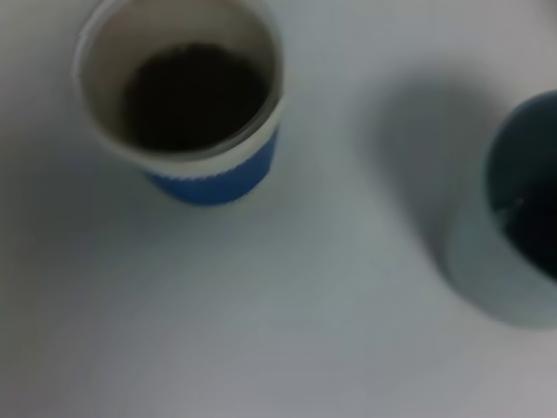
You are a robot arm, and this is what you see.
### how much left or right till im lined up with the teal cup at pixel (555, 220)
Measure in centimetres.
right: 12.2 centimetres

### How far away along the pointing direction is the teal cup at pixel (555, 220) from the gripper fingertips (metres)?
0.196 metres

